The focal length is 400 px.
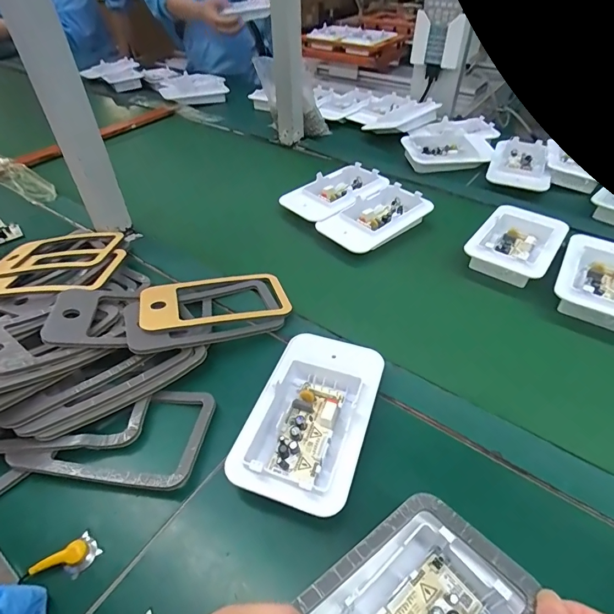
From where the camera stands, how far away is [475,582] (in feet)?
0.924

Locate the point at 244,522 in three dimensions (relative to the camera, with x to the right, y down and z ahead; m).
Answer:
(-0.052, 0.180, 0.333)

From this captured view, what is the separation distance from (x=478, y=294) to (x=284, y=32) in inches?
24.09

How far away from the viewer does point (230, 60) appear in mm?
1399

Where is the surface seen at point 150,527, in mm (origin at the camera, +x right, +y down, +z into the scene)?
(-127, 179, 324)

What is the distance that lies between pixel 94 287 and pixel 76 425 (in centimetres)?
19.4

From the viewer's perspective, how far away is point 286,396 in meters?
0.407

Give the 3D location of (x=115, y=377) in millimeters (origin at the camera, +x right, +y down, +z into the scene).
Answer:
(-196, 72, 409)

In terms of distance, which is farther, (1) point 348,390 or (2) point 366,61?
(2) point 366,61

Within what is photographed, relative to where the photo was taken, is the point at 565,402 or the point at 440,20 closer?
the point at 565,402

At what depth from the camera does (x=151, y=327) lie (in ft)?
1.429

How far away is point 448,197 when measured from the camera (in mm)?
709

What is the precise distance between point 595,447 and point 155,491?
0.478 m

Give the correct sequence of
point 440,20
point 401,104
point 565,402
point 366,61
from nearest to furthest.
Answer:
point 565,402, point 440,20, point 401,104, point 366,61

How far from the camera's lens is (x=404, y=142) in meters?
0.805

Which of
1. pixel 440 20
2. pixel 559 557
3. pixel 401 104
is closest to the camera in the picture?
pixel 559 557

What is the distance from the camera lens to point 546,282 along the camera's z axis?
0.516m

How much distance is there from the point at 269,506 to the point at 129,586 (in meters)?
0.116

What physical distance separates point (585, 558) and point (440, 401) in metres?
0.162

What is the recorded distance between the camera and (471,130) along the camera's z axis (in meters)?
0.876

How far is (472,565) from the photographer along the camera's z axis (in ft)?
0.870

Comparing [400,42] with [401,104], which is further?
[400,42]

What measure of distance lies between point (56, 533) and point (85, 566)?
39 mm
